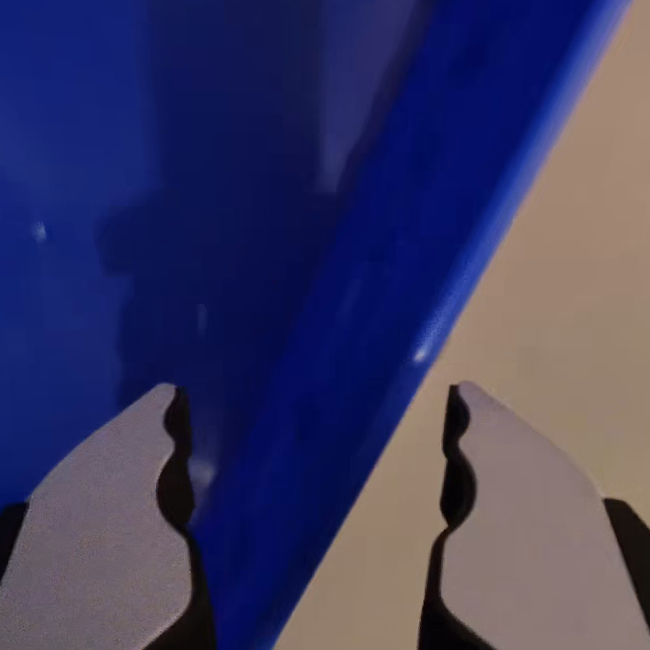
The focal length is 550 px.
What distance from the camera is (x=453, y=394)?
12.1cm

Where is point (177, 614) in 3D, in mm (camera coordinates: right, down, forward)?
(-19, 38, 66)

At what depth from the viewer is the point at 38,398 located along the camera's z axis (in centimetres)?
20.5

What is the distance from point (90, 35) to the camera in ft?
0.591

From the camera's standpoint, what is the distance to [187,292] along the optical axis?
0.650 ft

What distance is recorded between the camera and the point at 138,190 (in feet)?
0.624

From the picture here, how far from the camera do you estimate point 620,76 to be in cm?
18.9

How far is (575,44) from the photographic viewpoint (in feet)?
0.302

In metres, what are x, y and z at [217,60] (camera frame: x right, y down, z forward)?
(-0.032, -0.076, 0.183)

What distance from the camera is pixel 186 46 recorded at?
0.182m

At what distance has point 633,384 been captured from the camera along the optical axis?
8.43 inches

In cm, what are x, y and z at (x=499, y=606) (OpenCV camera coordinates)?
(2.3, 3.8, 6.8)
